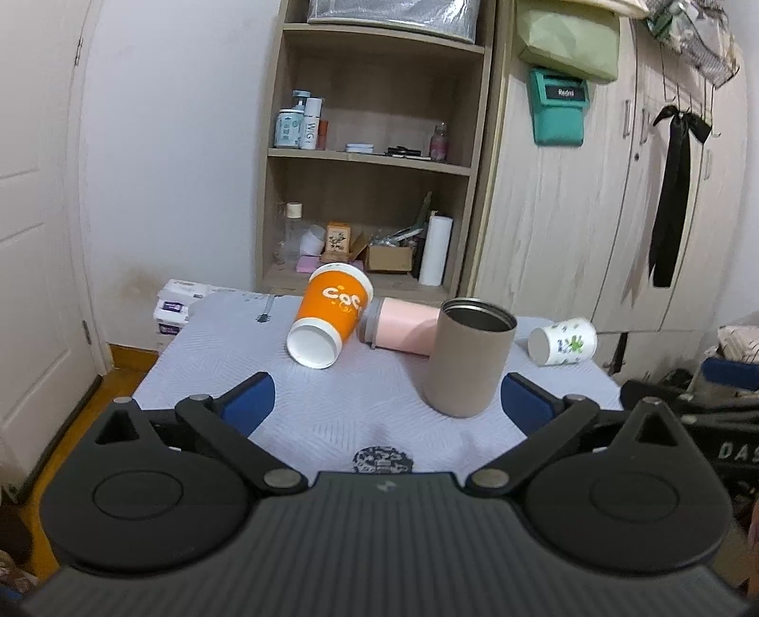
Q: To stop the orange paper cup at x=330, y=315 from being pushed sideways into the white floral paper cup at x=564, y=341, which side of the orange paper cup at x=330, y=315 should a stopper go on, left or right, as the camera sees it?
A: right
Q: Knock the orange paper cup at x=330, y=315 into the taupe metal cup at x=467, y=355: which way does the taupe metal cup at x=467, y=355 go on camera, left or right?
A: right
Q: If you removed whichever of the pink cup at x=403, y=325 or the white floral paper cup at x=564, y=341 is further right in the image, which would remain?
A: the pink cup
